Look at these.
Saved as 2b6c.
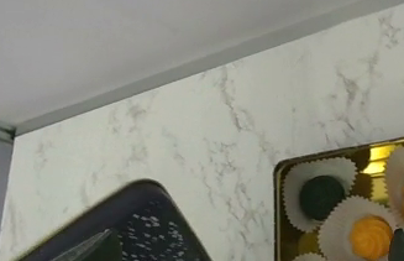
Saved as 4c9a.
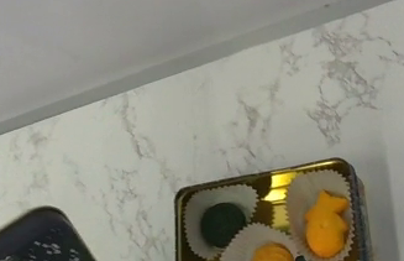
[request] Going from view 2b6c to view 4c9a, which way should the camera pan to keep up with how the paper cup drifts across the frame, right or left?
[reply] left
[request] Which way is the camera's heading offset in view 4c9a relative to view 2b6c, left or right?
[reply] right
